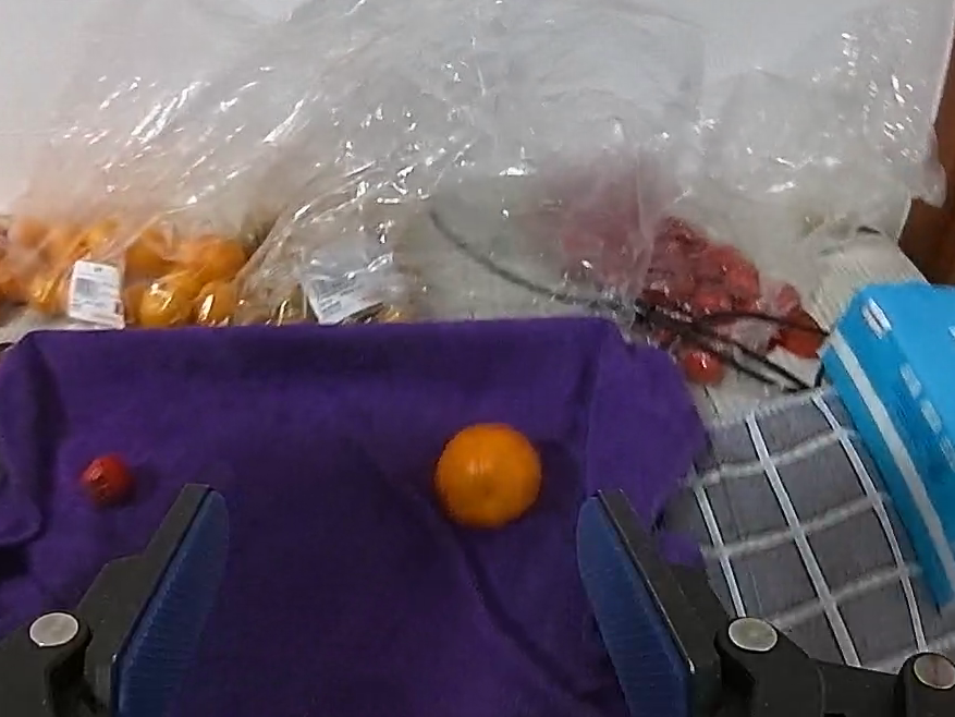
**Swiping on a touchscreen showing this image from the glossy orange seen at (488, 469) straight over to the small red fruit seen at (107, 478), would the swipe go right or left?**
left

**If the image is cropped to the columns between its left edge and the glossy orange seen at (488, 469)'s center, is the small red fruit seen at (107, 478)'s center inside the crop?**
yes

